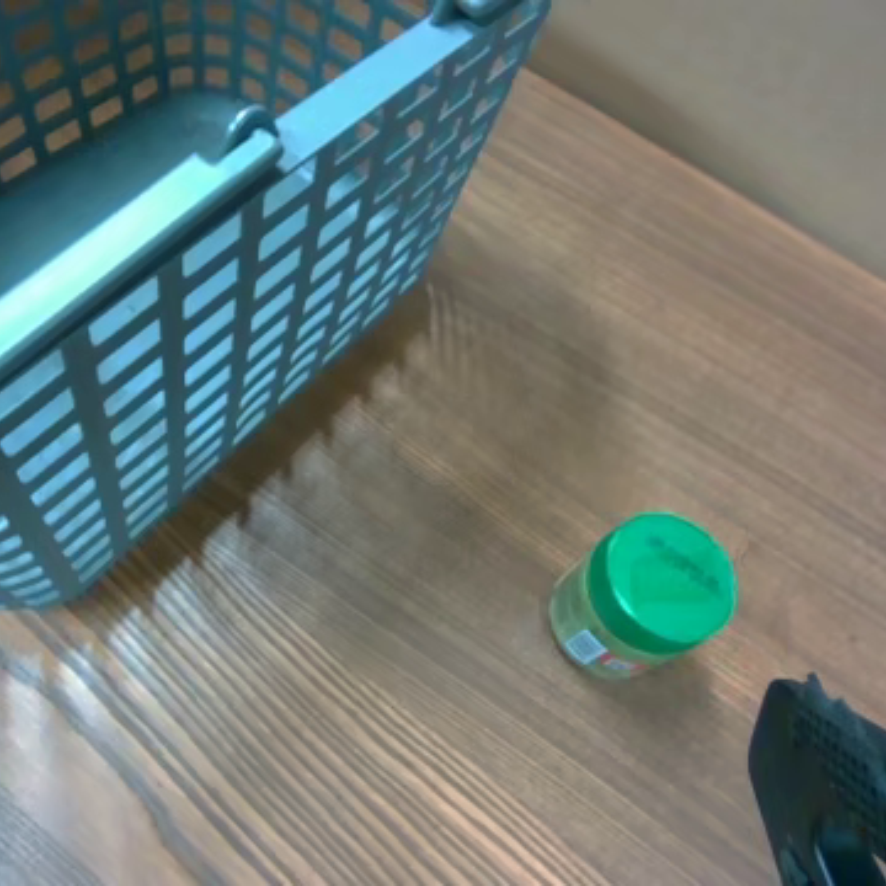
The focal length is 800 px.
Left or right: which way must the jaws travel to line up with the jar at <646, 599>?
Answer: right
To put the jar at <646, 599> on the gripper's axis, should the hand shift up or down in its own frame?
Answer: down
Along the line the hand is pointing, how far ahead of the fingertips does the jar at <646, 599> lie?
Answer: 23.3 centimeters
